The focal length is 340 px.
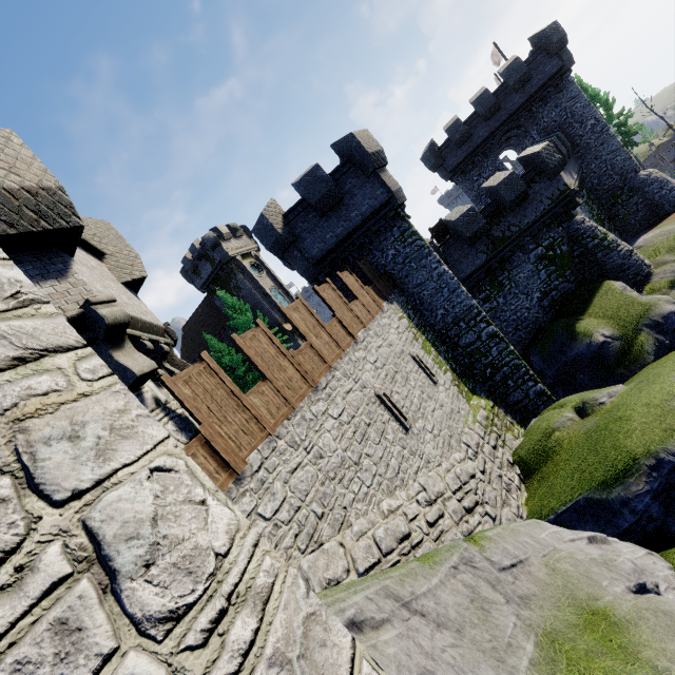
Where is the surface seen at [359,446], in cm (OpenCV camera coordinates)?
(55, 275, 852)

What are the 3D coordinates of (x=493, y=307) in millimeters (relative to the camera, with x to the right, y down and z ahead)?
(9773, -1888, 21203)

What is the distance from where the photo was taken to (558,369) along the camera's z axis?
18.6m

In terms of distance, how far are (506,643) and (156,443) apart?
187 inches

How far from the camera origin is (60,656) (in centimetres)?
106

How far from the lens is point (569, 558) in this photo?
18.5 ft

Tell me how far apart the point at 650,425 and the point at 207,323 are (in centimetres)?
4516

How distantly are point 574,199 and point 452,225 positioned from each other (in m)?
7.38

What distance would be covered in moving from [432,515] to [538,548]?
3096 mm

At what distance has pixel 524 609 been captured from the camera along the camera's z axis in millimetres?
4402

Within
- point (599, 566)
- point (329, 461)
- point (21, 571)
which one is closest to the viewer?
point (21, 571)

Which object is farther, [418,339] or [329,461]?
[418,339]

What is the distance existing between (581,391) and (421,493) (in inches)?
544

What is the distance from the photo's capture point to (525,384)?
53.6 ft

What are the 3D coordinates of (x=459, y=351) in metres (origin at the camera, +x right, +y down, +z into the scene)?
(5.87, 0.69, 16.25)

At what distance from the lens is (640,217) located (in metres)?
25.0

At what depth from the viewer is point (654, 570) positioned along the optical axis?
692 cm

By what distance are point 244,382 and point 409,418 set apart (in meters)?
29.7

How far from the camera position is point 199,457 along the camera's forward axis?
5754 millimetres

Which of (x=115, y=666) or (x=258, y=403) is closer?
(x=115, y=666)

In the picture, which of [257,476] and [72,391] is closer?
[72,391]

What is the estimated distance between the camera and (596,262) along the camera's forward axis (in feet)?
67.0

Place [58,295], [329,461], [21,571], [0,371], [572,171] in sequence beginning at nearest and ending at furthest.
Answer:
[21,571] < [0,371] < [58,295] < [329,461] < [572,171]
